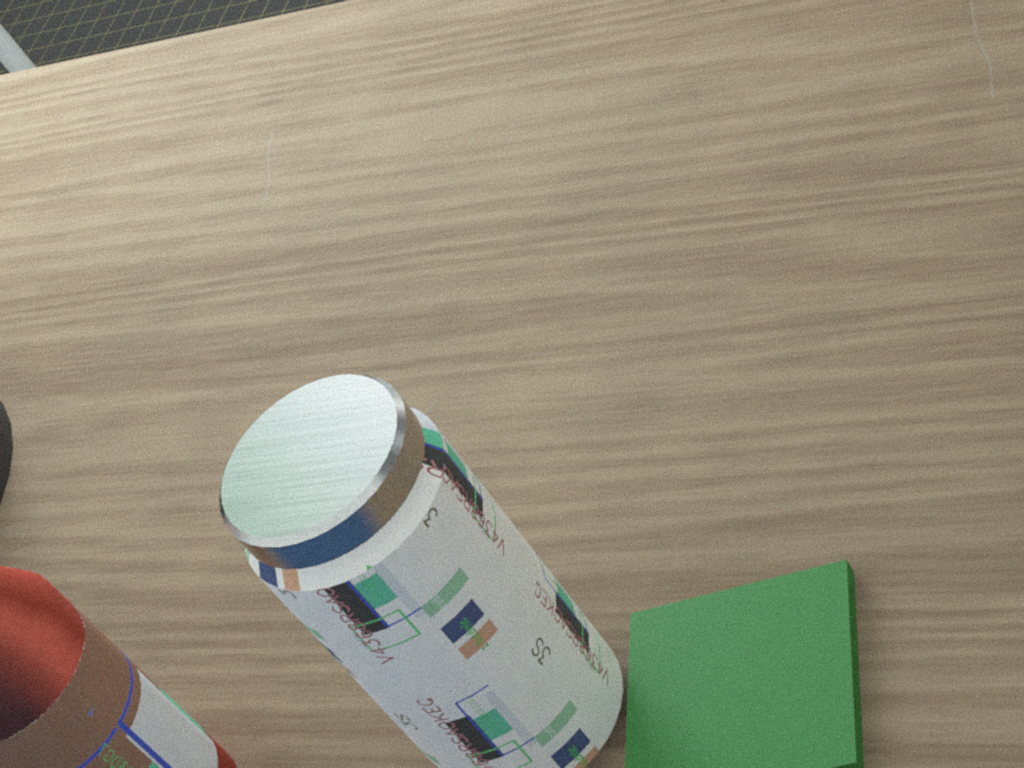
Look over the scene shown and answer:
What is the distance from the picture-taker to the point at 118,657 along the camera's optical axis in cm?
73.3

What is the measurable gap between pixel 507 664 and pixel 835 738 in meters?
0.101

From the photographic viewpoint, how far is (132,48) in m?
1.168

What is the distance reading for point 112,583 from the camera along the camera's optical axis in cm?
88.4

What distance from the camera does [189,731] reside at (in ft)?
2.485

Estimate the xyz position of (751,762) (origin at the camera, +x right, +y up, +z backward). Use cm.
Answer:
(7.3, -11.6, -67.0)

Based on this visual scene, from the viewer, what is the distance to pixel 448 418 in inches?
33.53

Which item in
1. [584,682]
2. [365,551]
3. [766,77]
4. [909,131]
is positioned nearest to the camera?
[365,551]

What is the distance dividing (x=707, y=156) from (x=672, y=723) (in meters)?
0.274

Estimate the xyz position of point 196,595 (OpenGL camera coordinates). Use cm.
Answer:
(-12.3, -8.2, -85.5)

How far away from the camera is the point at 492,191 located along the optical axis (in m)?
0.934

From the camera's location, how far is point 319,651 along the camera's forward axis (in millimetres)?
802

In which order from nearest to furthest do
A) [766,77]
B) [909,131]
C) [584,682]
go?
[584,682] < [909,131] < [766,77]

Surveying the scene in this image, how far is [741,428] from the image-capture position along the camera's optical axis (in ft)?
2.538

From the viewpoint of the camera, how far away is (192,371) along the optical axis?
95.2 centimetres

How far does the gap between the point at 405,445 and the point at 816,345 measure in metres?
0.213

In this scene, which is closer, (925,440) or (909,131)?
(925,440)

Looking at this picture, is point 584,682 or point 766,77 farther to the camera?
point 766,77

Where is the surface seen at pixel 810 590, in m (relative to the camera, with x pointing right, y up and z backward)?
(0.096, -0.066, -0.702)

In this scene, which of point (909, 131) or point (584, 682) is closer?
point (584, 682)

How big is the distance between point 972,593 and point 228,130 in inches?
20.25

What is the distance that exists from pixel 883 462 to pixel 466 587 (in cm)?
16.7

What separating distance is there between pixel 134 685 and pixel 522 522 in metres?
0.152
